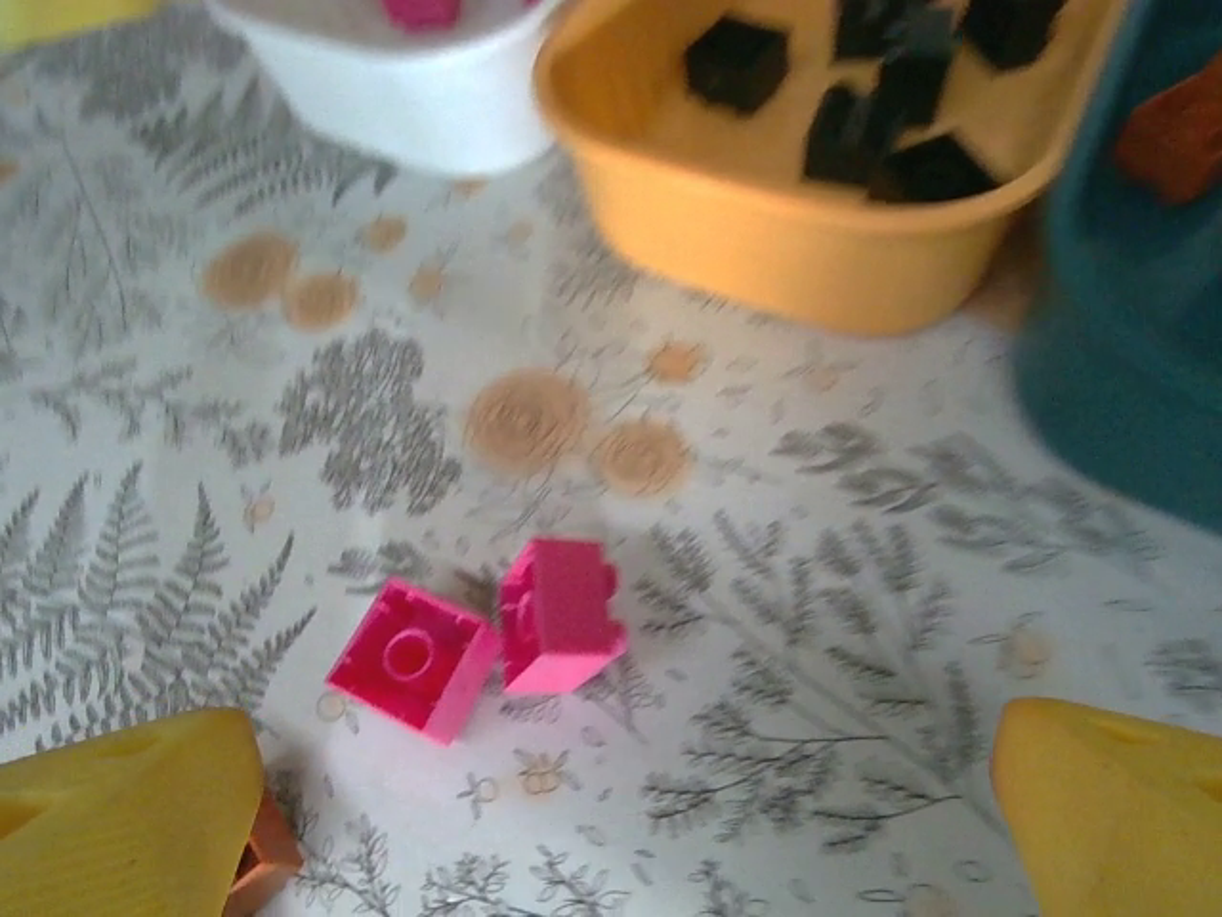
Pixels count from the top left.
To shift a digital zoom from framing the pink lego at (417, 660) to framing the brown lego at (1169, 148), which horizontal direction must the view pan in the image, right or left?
Right
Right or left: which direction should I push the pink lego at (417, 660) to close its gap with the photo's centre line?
Right
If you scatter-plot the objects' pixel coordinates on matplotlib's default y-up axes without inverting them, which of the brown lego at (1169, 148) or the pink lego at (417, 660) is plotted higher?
The pink lego
